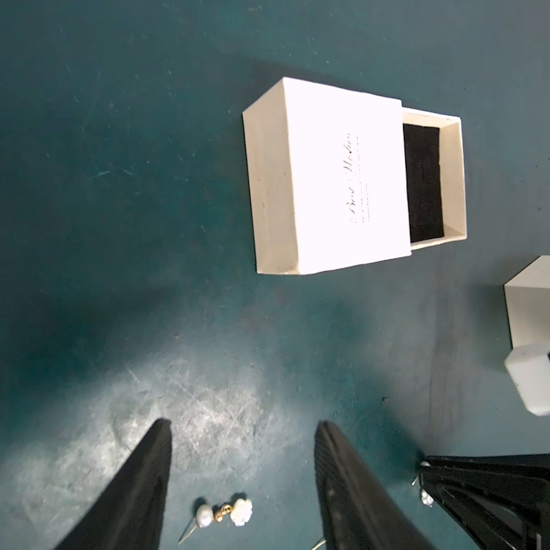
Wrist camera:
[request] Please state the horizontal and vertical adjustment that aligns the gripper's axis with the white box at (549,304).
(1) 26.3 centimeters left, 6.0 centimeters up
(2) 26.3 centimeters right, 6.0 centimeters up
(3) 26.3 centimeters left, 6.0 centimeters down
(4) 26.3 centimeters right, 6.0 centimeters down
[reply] (4)
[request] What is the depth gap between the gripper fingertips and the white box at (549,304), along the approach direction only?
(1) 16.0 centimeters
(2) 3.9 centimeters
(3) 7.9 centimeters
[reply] (1)
